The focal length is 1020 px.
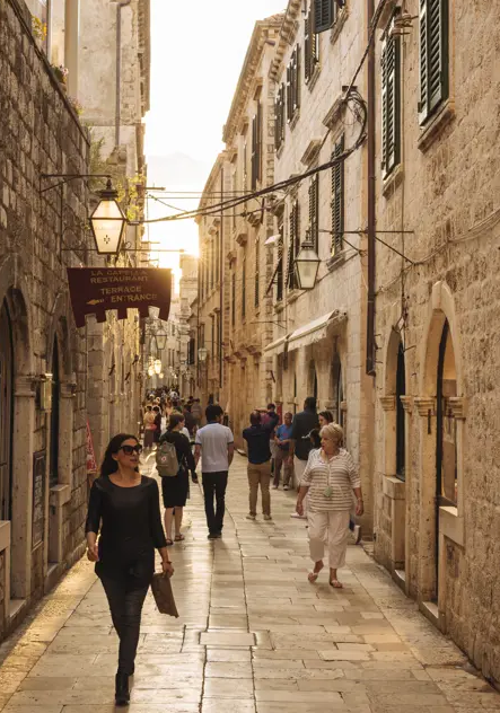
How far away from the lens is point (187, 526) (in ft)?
49.1

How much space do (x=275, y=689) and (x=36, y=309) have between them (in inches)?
173

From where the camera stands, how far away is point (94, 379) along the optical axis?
58.7ft

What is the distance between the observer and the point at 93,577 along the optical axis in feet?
36.2

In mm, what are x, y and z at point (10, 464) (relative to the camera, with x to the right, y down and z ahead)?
(-2057, 927, 8780)

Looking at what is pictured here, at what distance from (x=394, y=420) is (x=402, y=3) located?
4512 millimetres

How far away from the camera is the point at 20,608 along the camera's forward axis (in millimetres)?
8515

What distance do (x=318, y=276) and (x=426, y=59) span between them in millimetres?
9757

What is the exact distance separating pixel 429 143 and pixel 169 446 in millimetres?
5331

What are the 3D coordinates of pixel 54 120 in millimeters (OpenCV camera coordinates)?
(-1971, -2387, 10312)

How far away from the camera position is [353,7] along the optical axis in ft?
51.0

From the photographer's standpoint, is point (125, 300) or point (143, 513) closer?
point (143, 513)

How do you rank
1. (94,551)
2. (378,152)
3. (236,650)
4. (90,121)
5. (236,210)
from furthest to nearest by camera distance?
(236,210) → (90,121) → (378,152) → (236,650) → (94,551)

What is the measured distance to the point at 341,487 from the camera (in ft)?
33.9

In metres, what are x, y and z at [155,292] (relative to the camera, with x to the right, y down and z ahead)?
(-1.01, -0.68, 10.94)

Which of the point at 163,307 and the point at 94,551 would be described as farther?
the point at 163,307

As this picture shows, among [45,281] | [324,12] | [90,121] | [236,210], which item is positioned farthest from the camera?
[236,210]

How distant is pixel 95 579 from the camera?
10.8m

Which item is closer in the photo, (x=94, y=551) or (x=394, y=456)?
(x=94, y=551)

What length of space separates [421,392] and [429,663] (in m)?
2.81

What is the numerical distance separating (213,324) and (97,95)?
68.5 ft

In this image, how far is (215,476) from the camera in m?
13.7

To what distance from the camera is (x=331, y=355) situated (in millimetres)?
17725
